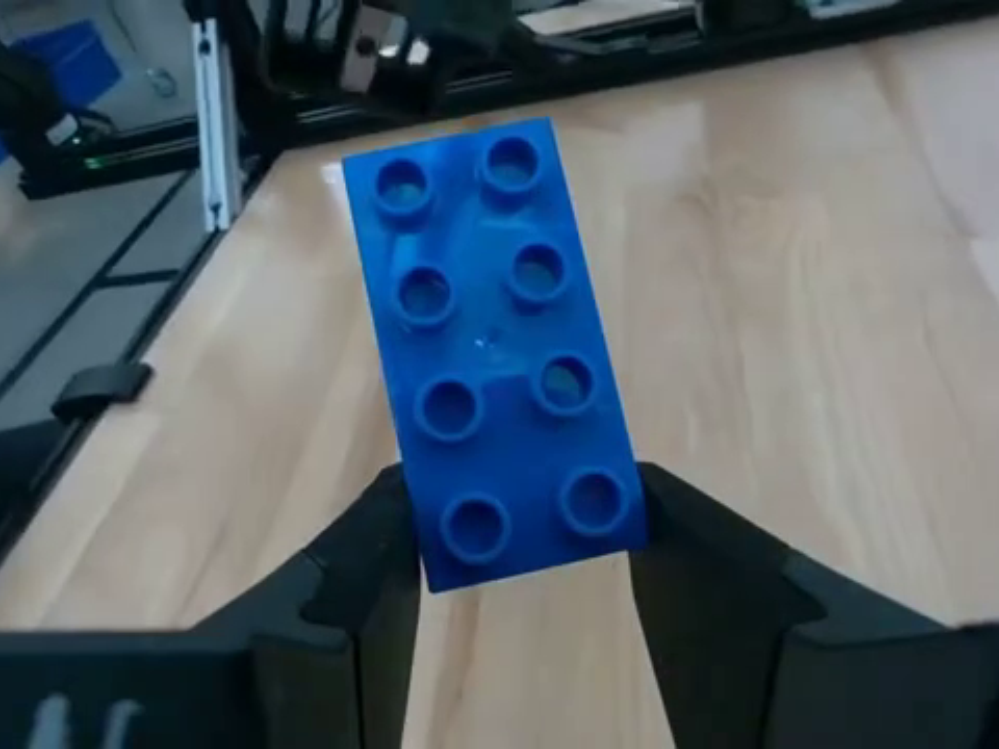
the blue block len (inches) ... 2.6
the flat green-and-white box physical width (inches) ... can't see any flat green-and-white box
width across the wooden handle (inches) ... wooden handle not visible
